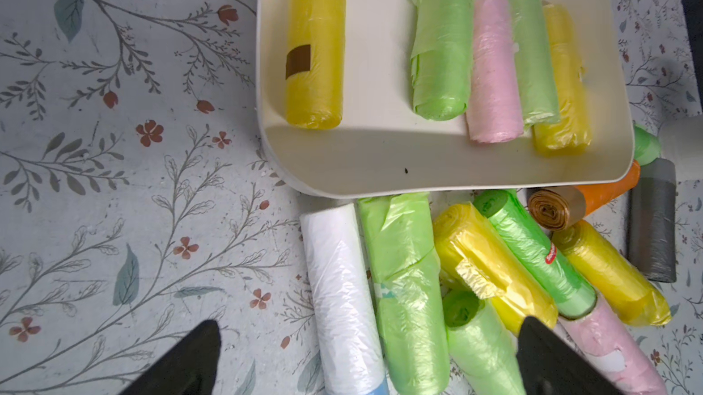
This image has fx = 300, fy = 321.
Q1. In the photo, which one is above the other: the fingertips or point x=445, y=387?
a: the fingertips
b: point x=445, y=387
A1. a: the fingertips

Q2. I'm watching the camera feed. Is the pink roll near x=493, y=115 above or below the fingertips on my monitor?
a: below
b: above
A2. b: above

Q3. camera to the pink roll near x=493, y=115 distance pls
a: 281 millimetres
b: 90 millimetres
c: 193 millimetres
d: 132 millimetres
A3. a: 281 millimetres

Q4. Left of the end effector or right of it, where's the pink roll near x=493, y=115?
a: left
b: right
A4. b: right

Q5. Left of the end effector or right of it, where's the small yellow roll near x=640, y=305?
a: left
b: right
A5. b: right

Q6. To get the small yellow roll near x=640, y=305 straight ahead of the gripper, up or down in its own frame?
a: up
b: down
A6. b: down

